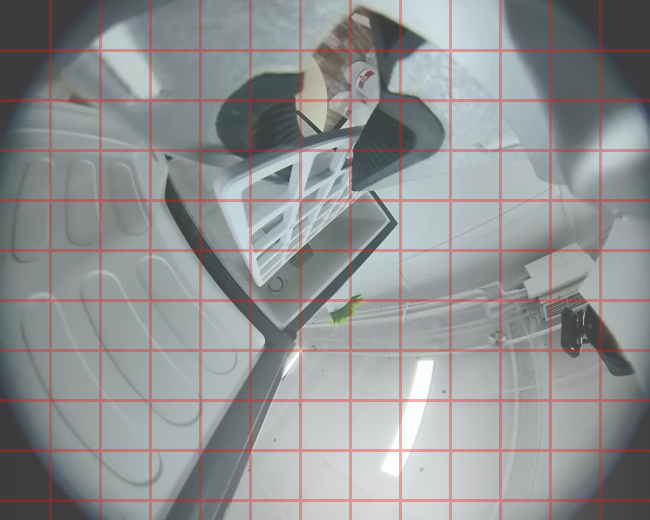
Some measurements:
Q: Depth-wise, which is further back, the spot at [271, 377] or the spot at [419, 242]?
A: spot at [419, 242]
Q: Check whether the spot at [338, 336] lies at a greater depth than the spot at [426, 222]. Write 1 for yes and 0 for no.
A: 1
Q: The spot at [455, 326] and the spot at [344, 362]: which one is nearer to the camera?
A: spot at [455, 326]
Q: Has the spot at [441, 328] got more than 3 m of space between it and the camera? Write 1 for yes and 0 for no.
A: 0
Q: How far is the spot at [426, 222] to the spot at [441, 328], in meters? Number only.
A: 1.62
